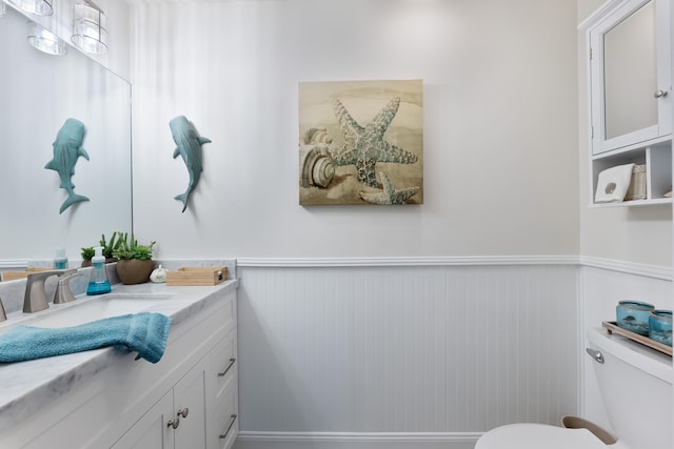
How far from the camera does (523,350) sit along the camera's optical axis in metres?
1.73

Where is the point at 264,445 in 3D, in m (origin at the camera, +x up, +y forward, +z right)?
(-1.20, 1.77, -0.39)

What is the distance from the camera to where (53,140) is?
1.36 m

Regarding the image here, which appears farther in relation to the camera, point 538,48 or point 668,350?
point 538,48

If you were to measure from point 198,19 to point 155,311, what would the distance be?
1.56 meters

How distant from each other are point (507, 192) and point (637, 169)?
541 mm

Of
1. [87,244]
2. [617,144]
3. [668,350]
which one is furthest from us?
[87,244]

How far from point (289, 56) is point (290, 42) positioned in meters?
0.07

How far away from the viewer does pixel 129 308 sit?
53.6 inches

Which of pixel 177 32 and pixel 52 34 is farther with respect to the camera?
pixel 177 32

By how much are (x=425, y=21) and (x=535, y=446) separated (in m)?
1.94

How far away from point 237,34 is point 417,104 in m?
1.04

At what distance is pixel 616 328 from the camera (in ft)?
3.94

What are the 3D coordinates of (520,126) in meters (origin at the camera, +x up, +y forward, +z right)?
(0.52, 1.72, 0.97)

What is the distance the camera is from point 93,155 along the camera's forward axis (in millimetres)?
1591

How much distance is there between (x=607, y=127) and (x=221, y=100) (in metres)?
1.82

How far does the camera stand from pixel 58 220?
1389mm

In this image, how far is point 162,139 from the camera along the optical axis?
5.93 ft

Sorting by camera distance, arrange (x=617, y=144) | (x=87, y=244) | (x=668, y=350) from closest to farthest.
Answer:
(x=668, y=350), (x=617, y=144), (x=87, y=244)

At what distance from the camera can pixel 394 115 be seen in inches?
66.9

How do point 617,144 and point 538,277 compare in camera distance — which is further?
point 538,277

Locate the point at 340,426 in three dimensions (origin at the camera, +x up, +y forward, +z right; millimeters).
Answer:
(-1081, 1751, 20)

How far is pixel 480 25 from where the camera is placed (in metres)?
1.72
